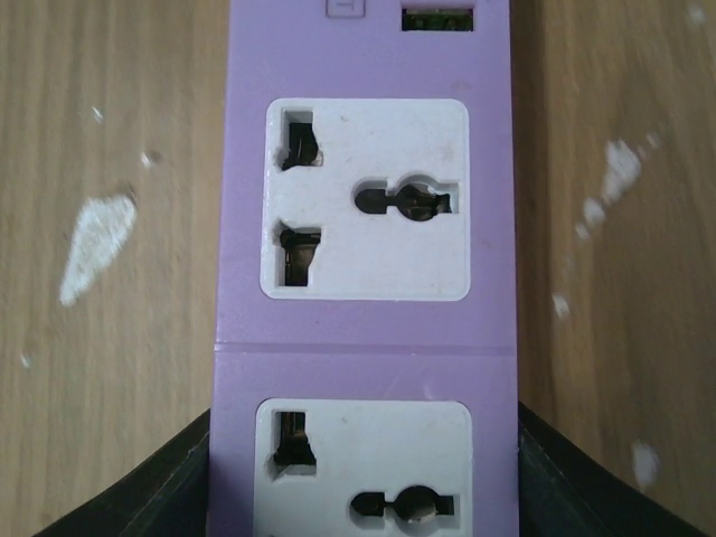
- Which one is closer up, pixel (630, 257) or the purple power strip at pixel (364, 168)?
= purple power strip at pixel (364, 168)
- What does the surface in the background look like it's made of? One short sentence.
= It looks like wood or a wood-grain laminate, with some pale worn patches.
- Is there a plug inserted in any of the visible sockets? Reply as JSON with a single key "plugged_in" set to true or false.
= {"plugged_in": false}
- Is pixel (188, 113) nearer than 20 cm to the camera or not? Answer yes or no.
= Yes
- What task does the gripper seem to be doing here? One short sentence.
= It seems to be grasping or lining up to grasp a purple power strip.
